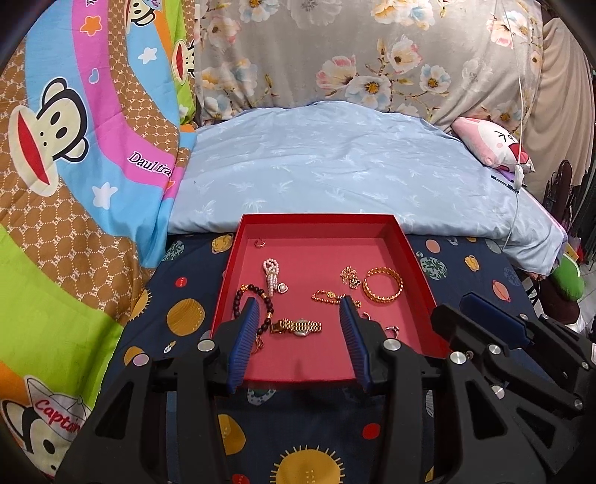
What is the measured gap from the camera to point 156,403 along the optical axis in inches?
1.97

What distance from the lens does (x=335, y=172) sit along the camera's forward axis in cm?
49.0

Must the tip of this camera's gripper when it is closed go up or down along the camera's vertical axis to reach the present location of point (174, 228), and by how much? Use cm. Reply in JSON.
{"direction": "up", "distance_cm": 5.9}

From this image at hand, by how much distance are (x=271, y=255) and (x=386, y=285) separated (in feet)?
0.57

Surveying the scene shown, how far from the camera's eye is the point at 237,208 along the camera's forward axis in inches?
15.00

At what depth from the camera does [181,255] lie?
352 millimetres

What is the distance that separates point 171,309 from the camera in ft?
0.88

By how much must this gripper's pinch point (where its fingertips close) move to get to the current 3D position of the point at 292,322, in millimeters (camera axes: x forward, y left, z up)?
(126, 6, -60)

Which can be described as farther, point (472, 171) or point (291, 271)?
point (472, 171)

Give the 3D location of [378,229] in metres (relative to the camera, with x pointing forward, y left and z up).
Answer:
(0.365, -0.133, 0.021)

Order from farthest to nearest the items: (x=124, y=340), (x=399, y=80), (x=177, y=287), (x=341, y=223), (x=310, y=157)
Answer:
(x=399, y=80) → (x=310, y=157) → (x=341, y=223) → (x=177, y=287) → (x=124, y=340)

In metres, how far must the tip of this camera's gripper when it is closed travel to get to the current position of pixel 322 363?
0.14

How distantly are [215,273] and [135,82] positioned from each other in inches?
22.99

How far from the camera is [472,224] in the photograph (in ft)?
1.21

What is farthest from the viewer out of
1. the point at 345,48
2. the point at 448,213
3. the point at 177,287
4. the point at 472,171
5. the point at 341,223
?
the point at 345,48

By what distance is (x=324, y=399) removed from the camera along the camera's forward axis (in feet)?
0.63

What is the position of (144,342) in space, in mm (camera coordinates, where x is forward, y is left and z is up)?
(229, 201, -131)

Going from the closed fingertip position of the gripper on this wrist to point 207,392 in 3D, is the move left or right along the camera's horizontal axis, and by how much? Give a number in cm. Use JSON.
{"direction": "left", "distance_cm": 2.7}

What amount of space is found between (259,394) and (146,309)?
0.659 ft

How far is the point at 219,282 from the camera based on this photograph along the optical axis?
309mm

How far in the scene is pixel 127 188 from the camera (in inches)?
13.56

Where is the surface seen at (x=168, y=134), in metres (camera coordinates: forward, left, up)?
(0.481, 0.340, 0.281)

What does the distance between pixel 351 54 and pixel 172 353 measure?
44.54 inches

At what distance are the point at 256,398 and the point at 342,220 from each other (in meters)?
0.28

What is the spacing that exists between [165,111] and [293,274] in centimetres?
57.7

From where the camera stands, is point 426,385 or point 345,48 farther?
point 345,48

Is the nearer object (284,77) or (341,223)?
(341,223)
